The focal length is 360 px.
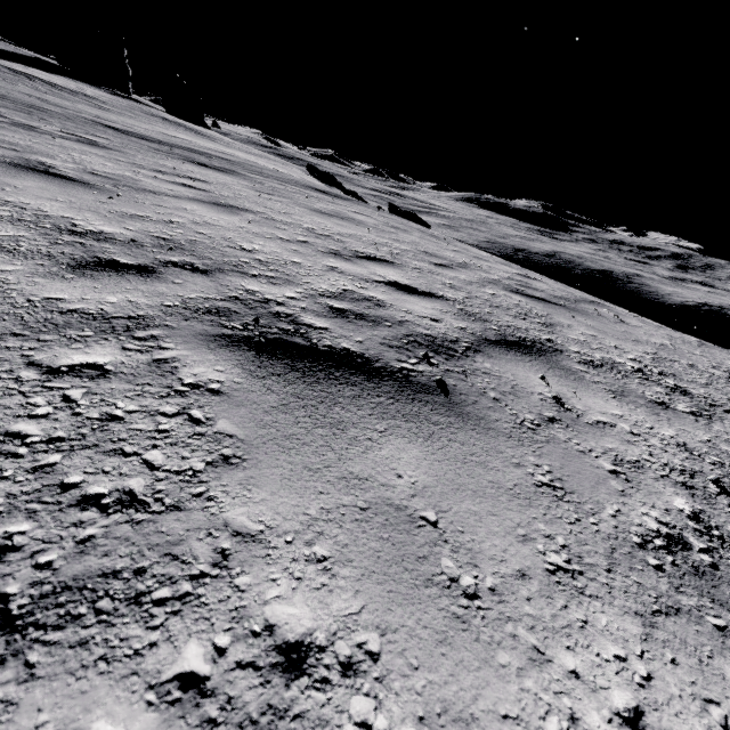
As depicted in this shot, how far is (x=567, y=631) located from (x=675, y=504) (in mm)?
979

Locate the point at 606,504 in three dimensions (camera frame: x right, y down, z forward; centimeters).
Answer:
(90, 52, 136)

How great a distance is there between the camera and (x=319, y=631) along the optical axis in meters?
0.75

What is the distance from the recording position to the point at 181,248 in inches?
108

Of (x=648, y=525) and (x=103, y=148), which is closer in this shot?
(x=648, y=525)

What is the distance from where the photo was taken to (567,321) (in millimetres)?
4133

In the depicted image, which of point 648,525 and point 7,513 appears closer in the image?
point 7,513

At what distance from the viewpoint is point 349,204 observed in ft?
34.8

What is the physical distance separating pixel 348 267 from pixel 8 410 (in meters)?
2.92

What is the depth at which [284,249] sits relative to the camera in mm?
3570

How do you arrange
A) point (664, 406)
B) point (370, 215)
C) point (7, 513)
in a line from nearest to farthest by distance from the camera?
1. point (7, 513)
2. point (664, 406)
3. point (370, 215)

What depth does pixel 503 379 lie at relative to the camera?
7.08ft

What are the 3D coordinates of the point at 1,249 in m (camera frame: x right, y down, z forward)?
(-1.91, -0.61, 1.92)

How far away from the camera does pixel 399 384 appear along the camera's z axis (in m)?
1.76

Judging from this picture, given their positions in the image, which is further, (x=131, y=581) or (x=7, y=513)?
(x=7, y=513)

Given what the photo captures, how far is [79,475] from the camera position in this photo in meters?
0.92

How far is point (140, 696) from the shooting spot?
1.97 ft

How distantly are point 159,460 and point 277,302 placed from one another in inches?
55.9

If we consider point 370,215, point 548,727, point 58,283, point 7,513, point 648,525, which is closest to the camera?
point 548,727

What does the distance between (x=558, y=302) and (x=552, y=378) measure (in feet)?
10.4

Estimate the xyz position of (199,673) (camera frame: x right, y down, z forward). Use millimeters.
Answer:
(-293, 544, 644)

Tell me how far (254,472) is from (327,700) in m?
0.56

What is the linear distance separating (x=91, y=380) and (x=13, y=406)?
0.21 m
